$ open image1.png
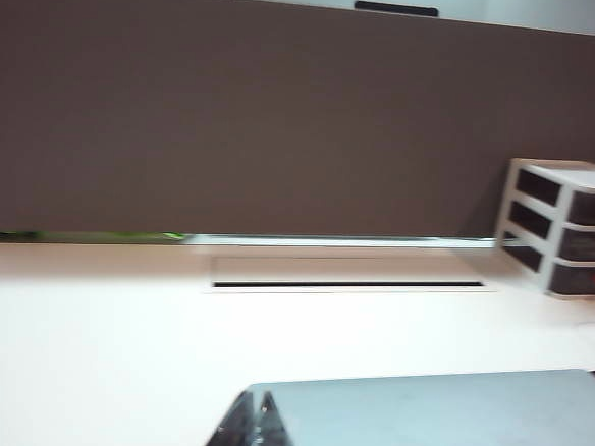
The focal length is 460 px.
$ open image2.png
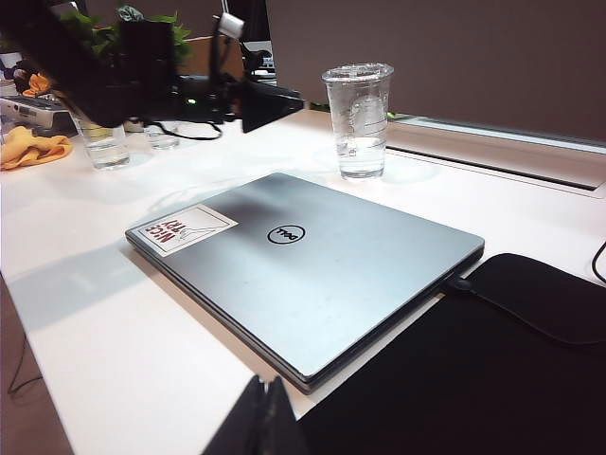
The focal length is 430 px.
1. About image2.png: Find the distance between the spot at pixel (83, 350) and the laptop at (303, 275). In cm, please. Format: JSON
{"estimate_cm": 18.9}
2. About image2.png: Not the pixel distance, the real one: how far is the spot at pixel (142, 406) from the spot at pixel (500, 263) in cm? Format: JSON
{"estimate_cm": 31.1}
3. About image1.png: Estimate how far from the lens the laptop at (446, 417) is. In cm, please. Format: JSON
{"estimate_cm": 36.2}
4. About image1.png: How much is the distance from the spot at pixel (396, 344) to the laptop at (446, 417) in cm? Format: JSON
{"estimate_cm": 12.9}
